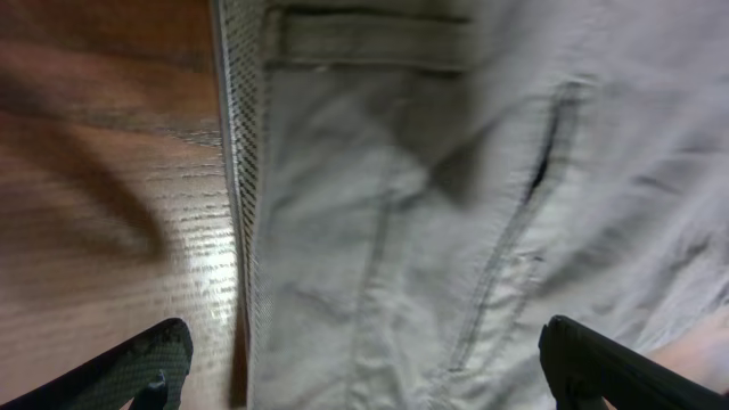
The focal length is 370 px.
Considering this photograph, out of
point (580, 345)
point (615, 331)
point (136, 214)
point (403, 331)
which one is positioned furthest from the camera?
point (615, 331)

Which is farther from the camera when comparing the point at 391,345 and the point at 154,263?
the point at 391,345

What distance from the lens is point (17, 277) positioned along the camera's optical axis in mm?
94

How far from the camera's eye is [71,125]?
0.086m

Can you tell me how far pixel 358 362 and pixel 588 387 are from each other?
0.085m

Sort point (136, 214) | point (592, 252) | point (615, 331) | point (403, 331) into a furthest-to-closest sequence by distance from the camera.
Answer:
point (615, 331) → point (592, 252) → point (403, 331) → point (136, 214)

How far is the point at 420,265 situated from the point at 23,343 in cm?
12.1

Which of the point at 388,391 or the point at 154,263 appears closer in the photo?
the point at 154,263

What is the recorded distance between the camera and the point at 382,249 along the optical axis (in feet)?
0.422

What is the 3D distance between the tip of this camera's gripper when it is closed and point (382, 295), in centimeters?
4.1

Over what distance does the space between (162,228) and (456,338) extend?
0.121 m

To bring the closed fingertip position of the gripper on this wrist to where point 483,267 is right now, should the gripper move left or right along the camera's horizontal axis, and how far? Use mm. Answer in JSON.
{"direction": "right", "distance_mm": 48}

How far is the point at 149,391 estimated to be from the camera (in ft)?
0.268

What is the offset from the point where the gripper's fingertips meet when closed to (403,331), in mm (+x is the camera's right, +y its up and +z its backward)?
(16, -16, -50)

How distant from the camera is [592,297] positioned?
19.2 centimetres

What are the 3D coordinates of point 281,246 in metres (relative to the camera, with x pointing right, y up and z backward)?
(-0.027, -0.013, -0.116)

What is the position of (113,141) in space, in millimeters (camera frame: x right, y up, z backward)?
(-63, 16, -91)

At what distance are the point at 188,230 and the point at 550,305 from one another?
163mm

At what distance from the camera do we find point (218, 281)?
0.385 feet

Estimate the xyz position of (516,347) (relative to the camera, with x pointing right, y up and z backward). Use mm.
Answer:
(72, -68, -176)

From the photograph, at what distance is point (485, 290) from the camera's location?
0.508 feet

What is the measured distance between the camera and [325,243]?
0.395 feet

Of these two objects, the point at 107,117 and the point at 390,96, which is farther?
the point at 390,96

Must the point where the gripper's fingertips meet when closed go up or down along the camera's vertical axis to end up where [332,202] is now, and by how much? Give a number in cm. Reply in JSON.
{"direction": "up", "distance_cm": 3.5}

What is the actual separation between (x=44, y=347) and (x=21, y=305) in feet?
0.050

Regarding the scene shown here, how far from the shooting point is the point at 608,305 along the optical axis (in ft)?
0.672

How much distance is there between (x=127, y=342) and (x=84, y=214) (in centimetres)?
3.9
